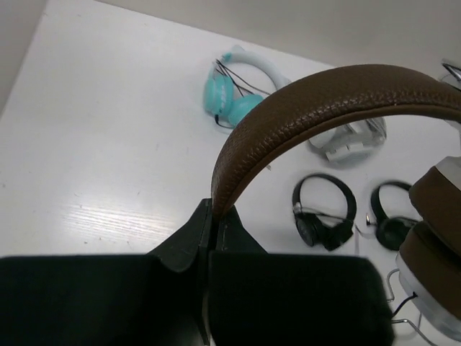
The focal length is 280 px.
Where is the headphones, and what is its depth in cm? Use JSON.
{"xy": [314, 232], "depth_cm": 55.9}
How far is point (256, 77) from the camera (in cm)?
68.6
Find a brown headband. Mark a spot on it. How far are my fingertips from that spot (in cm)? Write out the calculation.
Where the fingertips would meet: pixel (219, 207), depth ~ 14.9 cm
Brown headband: pixel (330, 99), depth ~ 9.3 cm
Ahead = object depth - fingertip depth = 9.3 - 14.9 = -5.6 cm
Right of the fingertips ~ 3.9 cm
Down from the fingertips ~ -4.2 cm
Total distance = sqrt(ahead**2 + right**2 + down**2) = sqrt((-5.6)**2 + 3.9**2 + (-4.2)**2) = 8.0 cm
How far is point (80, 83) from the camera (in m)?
0.593
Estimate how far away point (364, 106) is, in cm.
8.9
